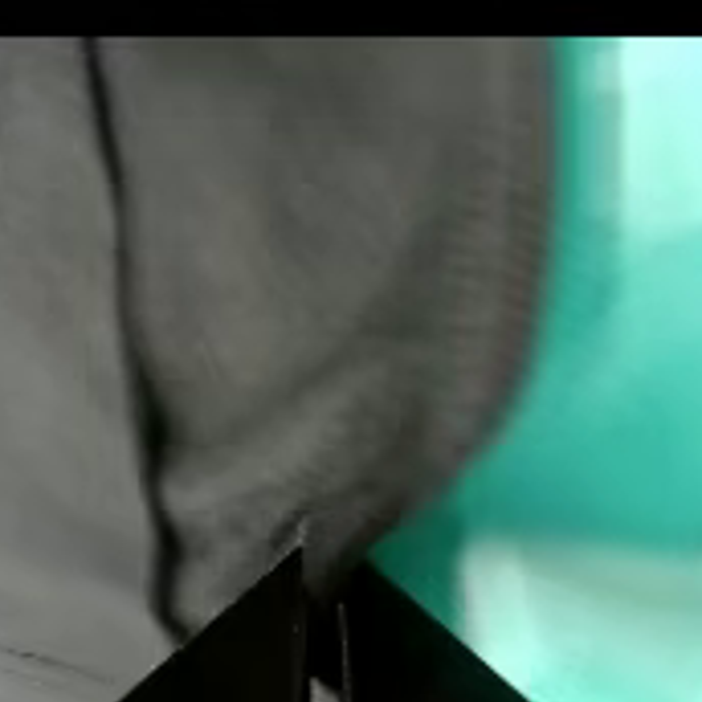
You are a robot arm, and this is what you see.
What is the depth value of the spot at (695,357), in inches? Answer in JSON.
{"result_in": 5}
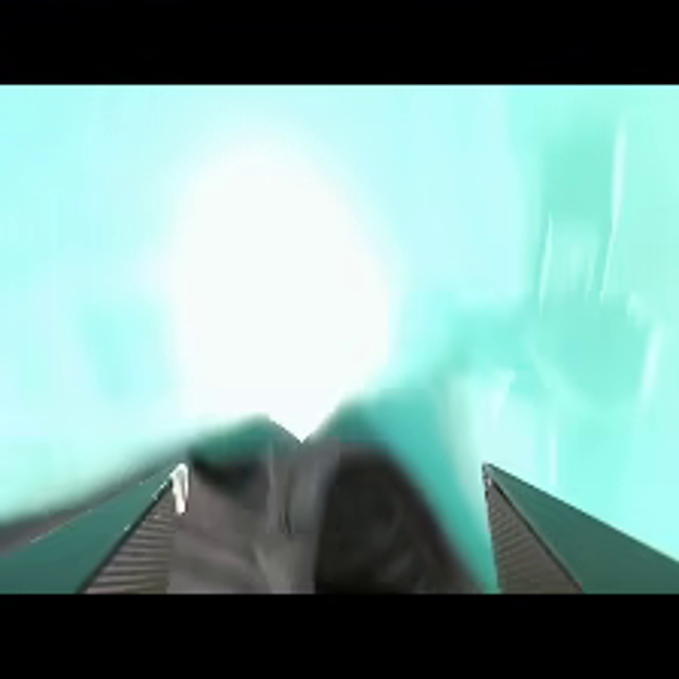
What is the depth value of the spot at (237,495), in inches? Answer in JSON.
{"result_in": 11}
